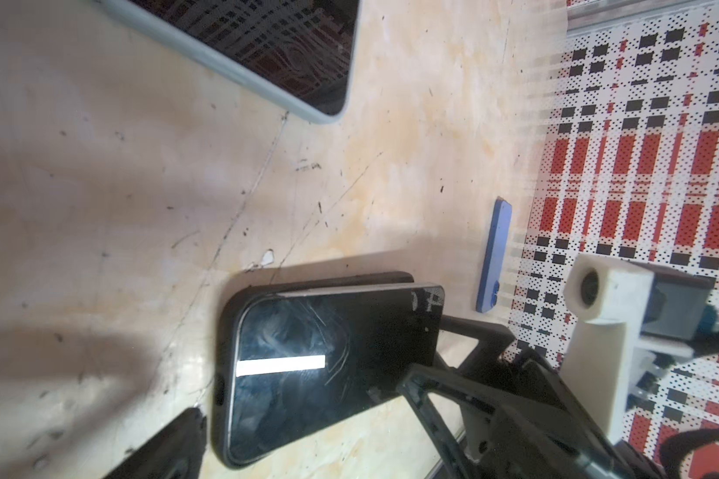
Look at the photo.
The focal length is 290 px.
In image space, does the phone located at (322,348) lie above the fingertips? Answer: Yep.
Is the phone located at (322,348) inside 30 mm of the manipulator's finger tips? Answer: Nope.
